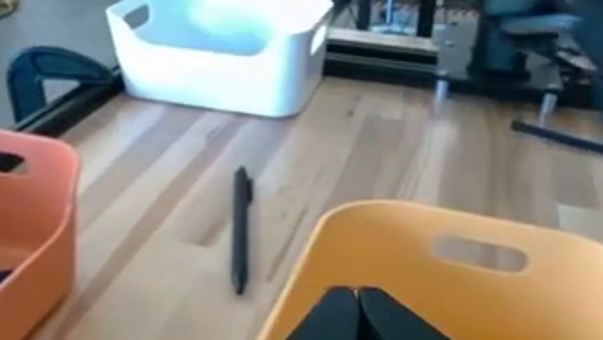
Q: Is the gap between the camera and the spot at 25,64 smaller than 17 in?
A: No.
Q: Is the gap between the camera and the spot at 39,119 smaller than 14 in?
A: No.
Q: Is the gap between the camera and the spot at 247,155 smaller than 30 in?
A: Yes.
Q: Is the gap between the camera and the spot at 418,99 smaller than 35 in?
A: Yes.
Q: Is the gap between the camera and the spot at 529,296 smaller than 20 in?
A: Yes.
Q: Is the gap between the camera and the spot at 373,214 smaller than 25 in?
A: Yes.
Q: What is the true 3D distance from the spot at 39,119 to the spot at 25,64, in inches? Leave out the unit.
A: 3.9
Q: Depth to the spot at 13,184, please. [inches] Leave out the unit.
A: 13.7
